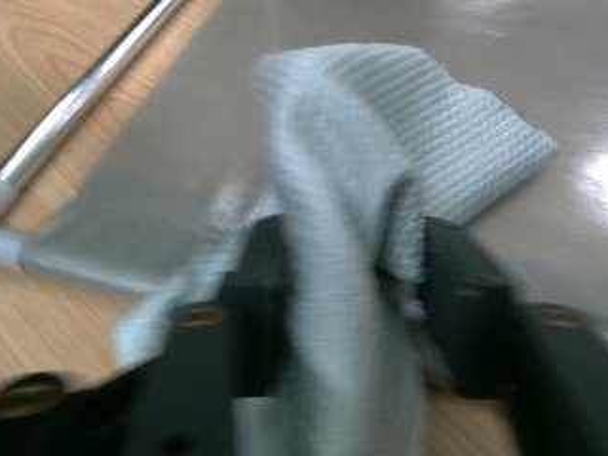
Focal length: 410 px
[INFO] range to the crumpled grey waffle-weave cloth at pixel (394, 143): 0.114m.
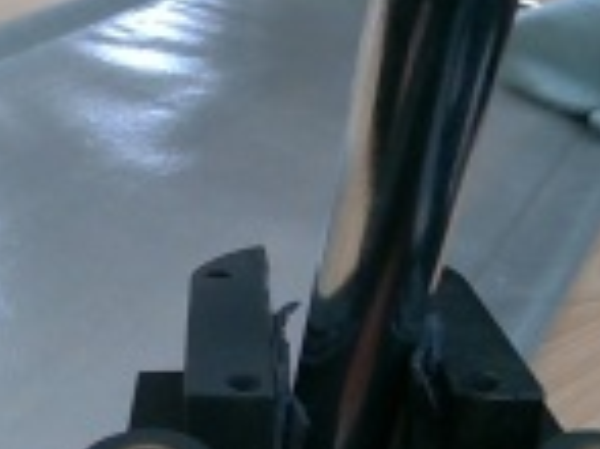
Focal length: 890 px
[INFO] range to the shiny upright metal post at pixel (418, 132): 0.077m.
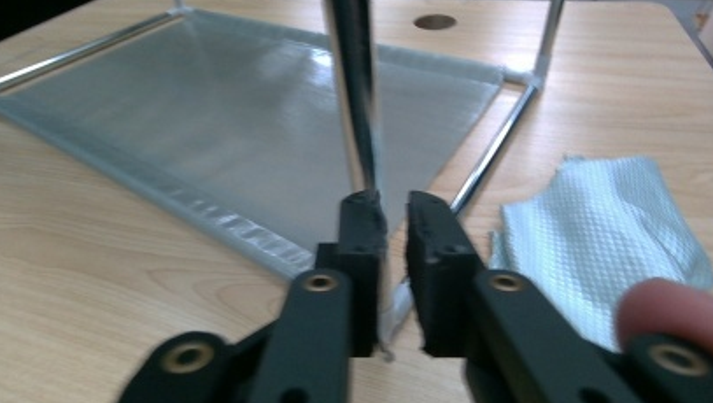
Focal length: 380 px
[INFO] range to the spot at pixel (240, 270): 0.210m.
